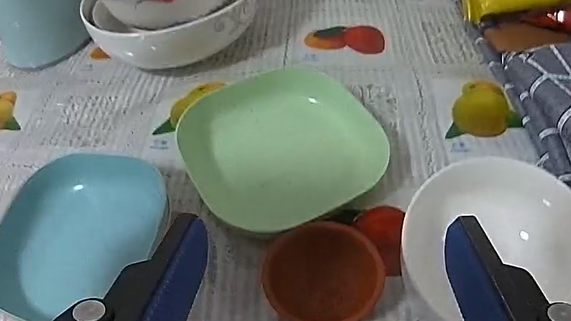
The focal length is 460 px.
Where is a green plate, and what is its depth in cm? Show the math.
Location: (282, 147)
Endpoints: (194, 182), (368, 113)
Span in pixels = sqrt((368 - 194)**2 + (182 - 113)**2) = 187 px
Physical span ~ 14.5 cm
Distance from the camera = focal length * physical span / span in pixels = 460 * 14.5 / 187 = 35.7 cm
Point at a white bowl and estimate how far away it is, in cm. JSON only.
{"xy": [538, 224], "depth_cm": 26.3}
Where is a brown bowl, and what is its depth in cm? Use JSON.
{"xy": [323, 274], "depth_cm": 27.0}
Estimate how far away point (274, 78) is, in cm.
38.2
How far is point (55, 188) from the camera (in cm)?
31.3
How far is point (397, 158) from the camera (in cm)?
35.4
